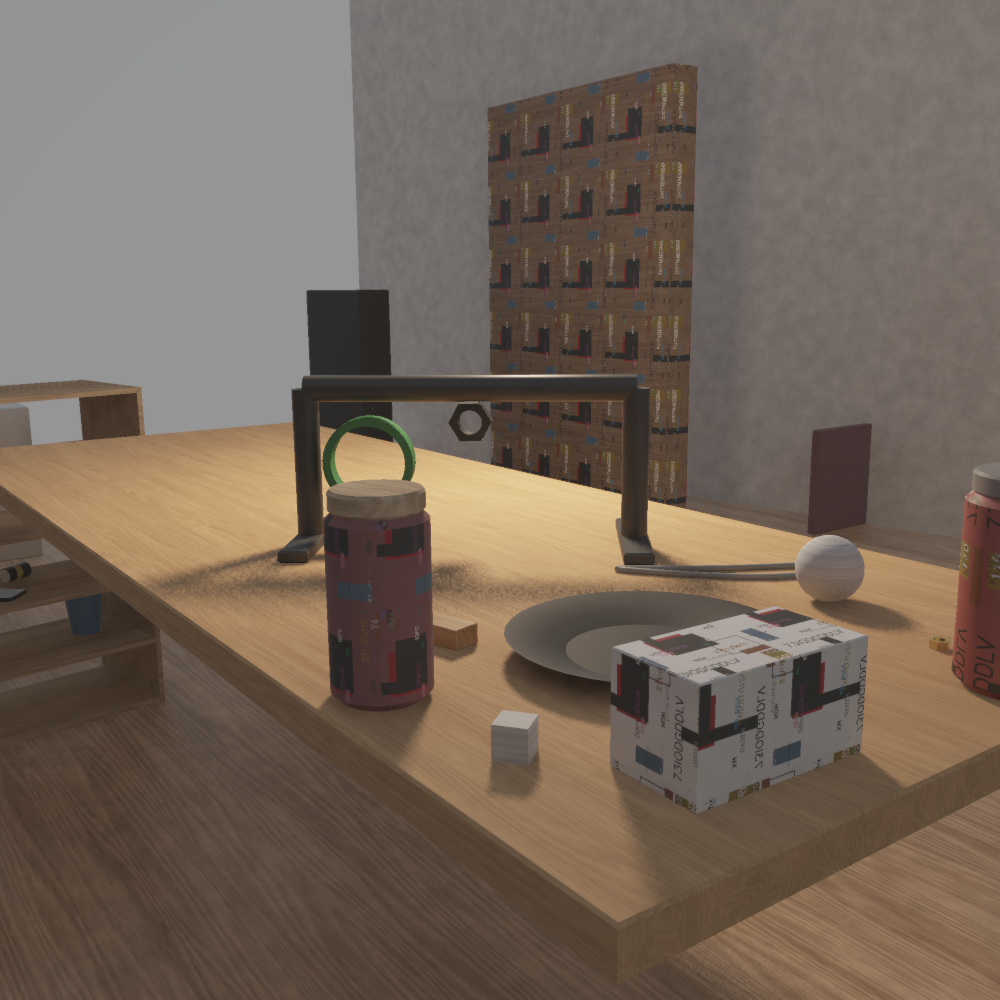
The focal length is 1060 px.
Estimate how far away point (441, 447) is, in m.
5.77
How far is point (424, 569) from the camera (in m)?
0.67
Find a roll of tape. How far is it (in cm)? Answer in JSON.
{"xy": [367, 422], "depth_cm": 106.5}
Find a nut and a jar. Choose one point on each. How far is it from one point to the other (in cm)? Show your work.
Nut: pixel (465, 434), depth ≈ 108.6 cm
Jar: pixel (379, 594), depth ≈ 65.5 cm
Offset in the image plane ≈ 13.2 cm
Depth offset = 108.6 - 65.5 = 43.1 cm
Distance = √(offset in the image plane² + depth offset²) = √(13.2² + 43.1²) = 45.1 cm
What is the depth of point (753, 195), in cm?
422.6
